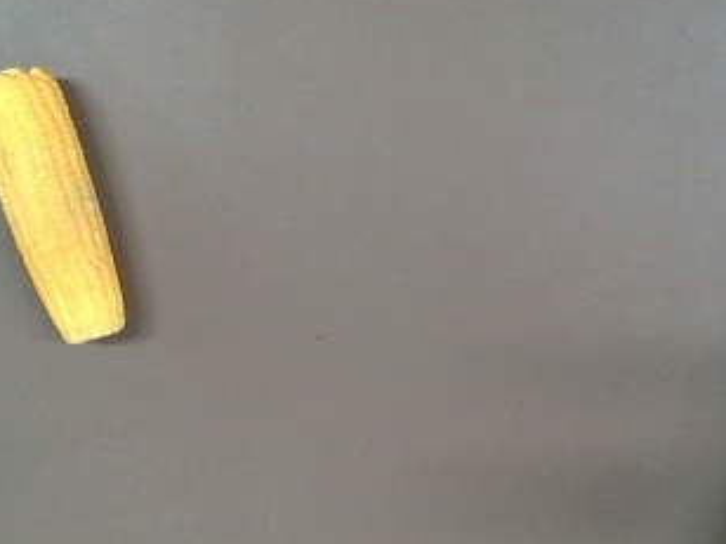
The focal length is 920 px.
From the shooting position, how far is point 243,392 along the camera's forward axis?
0.556m

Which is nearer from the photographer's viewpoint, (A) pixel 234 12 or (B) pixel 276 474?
(A) pixel 234 12

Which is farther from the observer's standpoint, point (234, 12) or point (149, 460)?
point (149, 460)

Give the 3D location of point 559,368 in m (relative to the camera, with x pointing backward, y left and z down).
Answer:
(-0.558, -0.121, 0.060)

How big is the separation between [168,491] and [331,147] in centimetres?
23.4

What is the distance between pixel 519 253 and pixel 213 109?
19.9 centimetres

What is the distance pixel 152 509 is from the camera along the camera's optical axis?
56.5cm

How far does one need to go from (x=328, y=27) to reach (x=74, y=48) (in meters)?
0.146

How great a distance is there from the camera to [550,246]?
1.796ft

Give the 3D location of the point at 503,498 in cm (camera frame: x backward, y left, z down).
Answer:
(-56.8, -8.8, 14.3)

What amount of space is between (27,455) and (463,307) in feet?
0.927

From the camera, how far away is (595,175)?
1.779 feet

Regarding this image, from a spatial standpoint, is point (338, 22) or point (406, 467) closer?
point (338, 22)

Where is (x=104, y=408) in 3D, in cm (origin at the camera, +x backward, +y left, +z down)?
(-55.6, 15.7, 8.4)

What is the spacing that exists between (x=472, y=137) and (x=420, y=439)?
0.186 meters

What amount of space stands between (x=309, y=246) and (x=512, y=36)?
6.67 inches

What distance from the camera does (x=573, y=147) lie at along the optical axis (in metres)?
0.540

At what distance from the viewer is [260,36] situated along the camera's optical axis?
1.734ft

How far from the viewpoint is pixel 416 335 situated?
553 mm

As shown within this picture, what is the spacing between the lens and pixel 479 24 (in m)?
0.530

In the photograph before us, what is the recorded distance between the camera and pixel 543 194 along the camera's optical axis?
543 millimetres
